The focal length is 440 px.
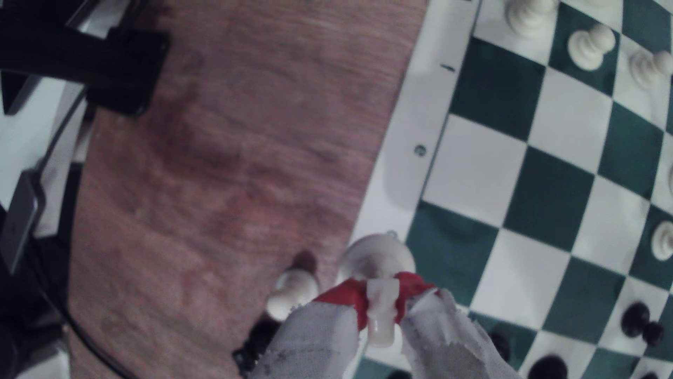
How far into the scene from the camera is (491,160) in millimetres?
175

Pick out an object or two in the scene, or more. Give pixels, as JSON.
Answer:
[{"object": "cream knight", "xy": [378, 288]}]

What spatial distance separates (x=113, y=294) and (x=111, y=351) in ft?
0.14

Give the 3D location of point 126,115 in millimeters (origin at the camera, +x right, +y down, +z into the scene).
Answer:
(-118, -43, 193)

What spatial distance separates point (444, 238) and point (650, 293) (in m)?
0.12

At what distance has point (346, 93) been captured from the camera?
0.18 metres

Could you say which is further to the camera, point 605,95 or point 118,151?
point 118,151

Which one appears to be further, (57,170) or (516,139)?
(57,170)

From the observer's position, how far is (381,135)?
0.595 feet

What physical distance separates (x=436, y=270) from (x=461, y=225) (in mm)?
22

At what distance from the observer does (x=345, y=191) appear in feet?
0.61

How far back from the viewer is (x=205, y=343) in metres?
0.20

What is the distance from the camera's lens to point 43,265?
21.9cm

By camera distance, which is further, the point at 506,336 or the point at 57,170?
the point at 57,170

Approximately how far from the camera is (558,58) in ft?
0.55

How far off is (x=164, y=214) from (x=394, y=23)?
0.14m

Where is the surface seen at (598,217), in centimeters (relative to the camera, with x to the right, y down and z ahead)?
(11.2, 0.9, 16.9)

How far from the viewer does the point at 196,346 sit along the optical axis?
20.2cm
